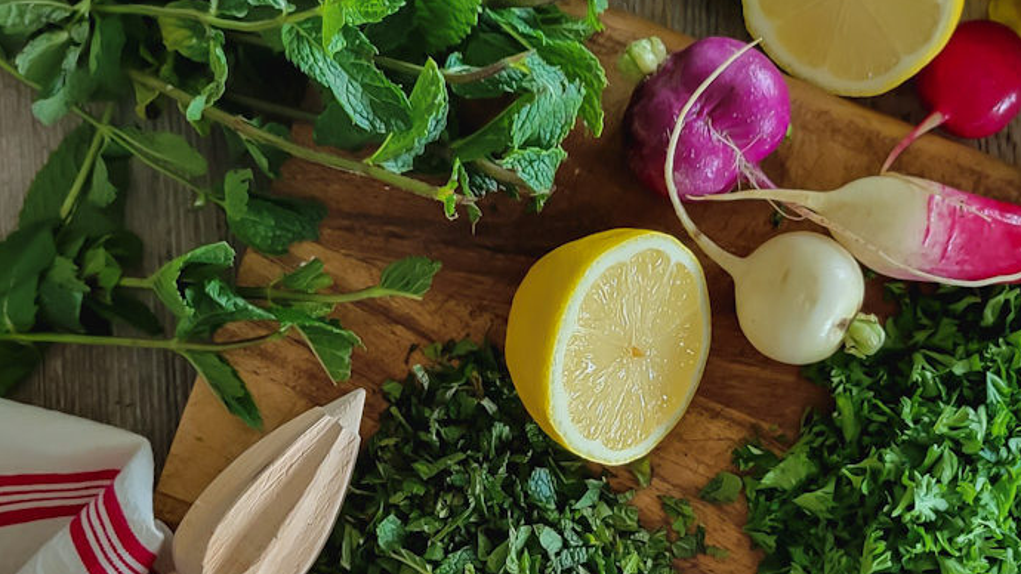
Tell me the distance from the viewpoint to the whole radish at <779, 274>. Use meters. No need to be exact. 0.53 m.
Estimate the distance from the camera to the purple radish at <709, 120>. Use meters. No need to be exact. Around 0.53 m.
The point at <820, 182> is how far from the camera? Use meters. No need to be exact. Estimated at 0.56 m.
